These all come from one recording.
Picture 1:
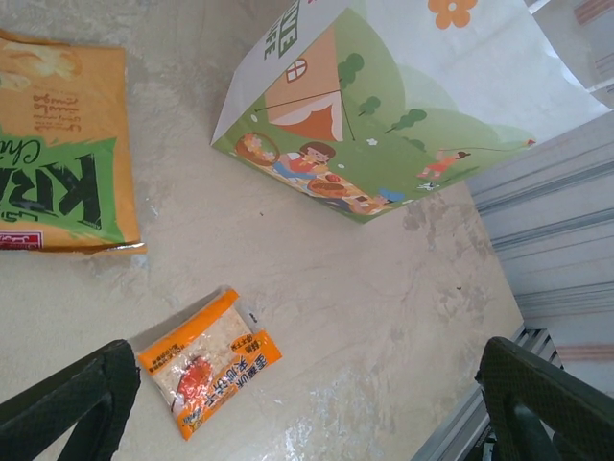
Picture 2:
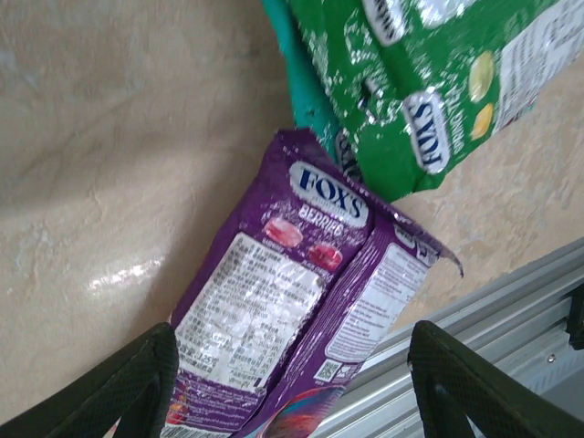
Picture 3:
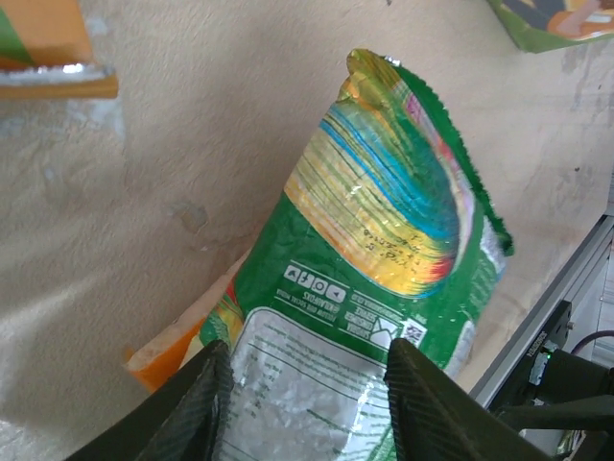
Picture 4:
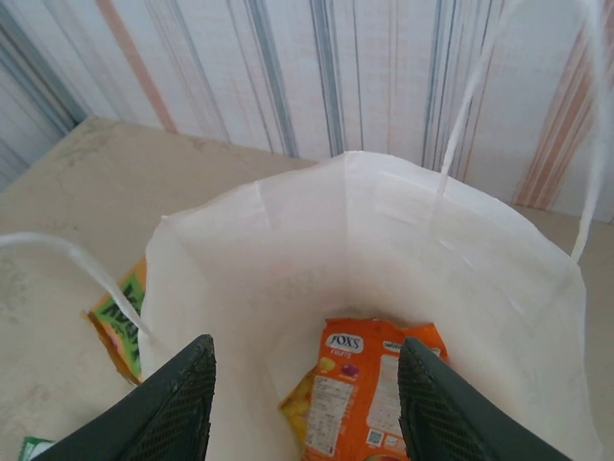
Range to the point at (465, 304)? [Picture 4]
roughly 25.1 cm
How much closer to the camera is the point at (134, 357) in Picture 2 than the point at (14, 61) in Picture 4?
64.8 cm
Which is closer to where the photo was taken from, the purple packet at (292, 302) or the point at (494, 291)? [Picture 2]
the purple packet at (292, 302)
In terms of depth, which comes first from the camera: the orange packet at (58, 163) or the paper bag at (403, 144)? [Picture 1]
the orange packet
